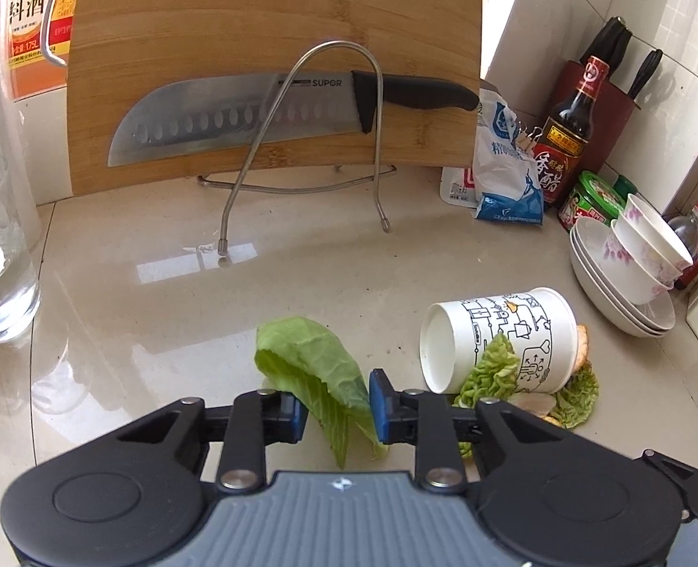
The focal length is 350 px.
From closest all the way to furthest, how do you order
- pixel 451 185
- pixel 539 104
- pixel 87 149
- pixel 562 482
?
pixel 562 482, pixel 87 149, pixel 451 185, pixel 539 104

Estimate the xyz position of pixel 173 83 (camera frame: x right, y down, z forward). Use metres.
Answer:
(-0.106, -0.124, 0.168)

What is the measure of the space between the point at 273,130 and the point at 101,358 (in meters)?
0.18

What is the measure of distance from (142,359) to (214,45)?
0.646 ft

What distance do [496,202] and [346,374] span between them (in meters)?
0.31

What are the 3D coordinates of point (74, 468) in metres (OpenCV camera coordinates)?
(-0.058, 0.039, 0.049)

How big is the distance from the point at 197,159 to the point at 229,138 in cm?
2.5

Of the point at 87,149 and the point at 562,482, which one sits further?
the point at 87,149

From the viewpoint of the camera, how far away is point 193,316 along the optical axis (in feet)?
0.65

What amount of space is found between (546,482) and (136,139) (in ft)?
0.79

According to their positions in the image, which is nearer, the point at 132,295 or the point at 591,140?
the point at 132,295

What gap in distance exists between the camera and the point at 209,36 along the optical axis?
0.545ft

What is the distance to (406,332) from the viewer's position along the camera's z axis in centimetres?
23.3

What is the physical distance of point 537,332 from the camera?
0.17 m

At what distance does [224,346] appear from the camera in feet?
0.63

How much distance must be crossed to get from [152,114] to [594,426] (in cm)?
38.4

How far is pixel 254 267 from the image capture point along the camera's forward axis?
240 mm

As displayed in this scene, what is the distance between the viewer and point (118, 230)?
23.0 cm

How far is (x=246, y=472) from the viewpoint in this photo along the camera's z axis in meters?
0.06

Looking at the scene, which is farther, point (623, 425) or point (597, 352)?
point (597, 352)

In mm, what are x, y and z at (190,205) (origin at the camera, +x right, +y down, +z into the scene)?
(-133, -66, 268)

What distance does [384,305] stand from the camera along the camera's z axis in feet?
0.80

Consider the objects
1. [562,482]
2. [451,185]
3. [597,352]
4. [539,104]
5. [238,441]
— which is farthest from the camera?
[539,104]
